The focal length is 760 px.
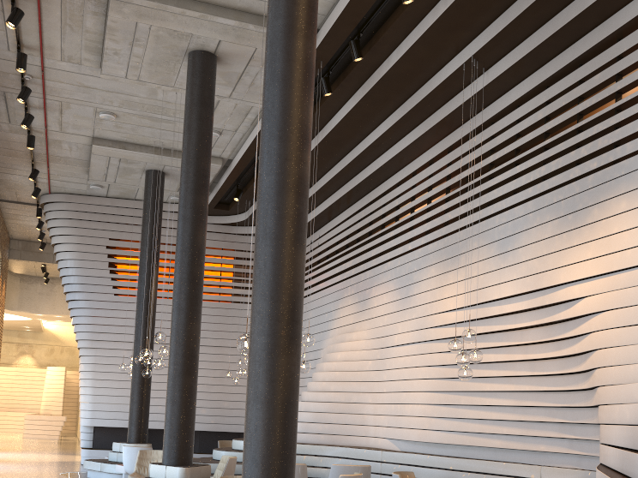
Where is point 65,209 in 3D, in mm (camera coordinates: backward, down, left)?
(-17645, -633, 5727)

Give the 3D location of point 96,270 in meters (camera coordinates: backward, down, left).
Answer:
(-17.61, 0.74, 5.09)

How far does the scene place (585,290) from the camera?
7.46 meters

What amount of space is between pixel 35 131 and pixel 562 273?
992 centimetres

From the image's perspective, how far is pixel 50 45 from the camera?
10697mm

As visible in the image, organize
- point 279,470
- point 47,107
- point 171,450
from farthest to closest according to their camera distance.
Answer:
point 47,107, point 171,450, point 279,470

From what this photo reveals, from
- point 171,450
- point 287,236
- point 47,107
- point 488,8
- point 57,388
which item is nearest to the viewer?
point 287,236

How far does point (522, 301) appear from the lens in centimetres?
854

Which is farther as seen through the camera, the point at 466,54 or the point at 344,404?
the point at 344,404

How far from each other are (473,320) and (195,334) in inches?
140

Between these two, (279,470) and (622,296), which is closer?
(279,470)

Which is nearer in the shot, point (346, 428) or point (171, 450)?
point (171, 450)

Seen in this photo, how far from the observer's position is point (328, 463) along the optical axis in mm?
11814

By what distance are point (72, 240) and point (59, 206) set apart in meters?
0.80

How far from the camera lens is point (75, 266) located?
692 inches

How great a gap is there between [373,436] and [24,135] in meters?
8.22

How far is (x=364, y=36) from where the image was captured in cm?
978

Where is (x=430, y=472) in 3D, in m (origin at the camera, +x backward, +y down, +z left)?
(-10.17, 3.24, -1.55)

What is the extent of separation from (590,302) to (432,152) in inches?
177

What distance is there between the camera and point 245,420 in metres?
5.21

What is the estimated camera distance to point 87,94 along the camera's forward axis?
12201 mm

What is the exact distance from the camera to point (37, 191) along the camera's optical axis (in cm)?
1687

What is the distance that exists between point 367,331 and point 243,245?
4.70 m
